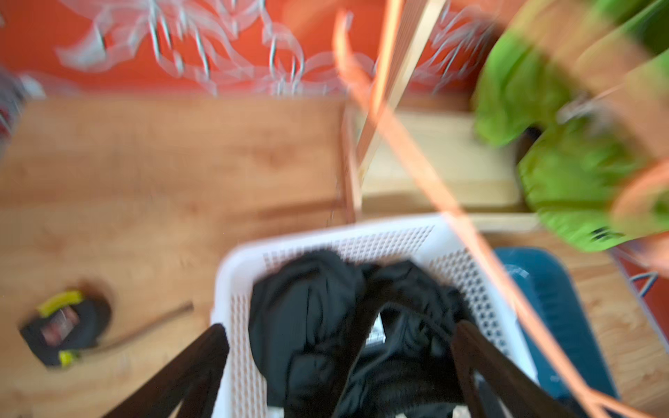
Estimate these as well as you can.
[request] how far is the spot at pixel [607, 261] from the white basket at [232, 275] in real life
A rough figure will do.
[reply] 731 millimetres.
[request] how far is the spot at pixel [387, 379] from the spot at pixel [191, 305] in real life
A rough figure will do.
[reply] 287 millimetres.
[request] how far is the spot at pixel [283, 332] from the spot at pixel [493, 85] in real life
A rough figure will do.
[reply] 576 millimetres.
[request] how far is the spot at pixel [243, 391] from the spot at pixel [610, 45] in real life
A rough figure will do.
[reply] 624 millimetres.
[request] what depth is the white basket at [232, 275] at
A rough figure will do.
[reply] 272 millimetres.
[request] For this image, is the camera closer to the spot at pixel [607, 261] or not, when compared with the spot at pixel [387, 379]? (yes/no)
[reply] No.
